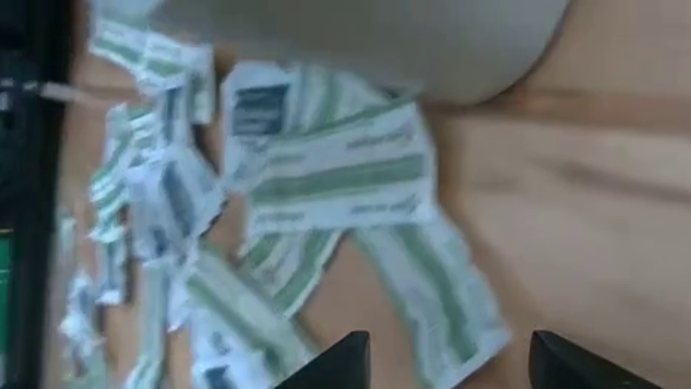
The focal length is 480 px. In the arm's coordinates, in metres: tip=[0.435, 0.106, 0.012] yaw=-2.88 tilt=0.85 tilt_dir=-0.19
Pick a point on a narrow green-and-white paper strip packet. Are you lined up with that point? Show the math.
Narrow green-and-white paper strip packet: at (420, 256)
Going straight down, the gripper lands at: (494, 339)
Gap right in the picture ≈ -0.023 m
Gap up in the picture ≈ 0.021 m
Picture right, in the arm's axes = (cos(yaw), sin(yaw)) = (cos(-2.88), sin(-2.88)) = (-0.966, -0.259)
Picture up, in the arm's axes = (-sin(yaw), cos(yaw)) = (0.259, -0.966)
Move = gap right × picture right + gap up × picture up = -0.023 × (-0.966, -0.259) + 0.021 × (0.259, -0.966) = (0.028, -0.014) m
Target = tip + move = (0.435, 0.106) + (0.028, -0.014) = (0.463, 0.092) m
Distance to move = √(0.028² + (-0.014)²) = 0.031 m
Lined up (within 0.02 m)? 0.031 ≥ 0.02, so no
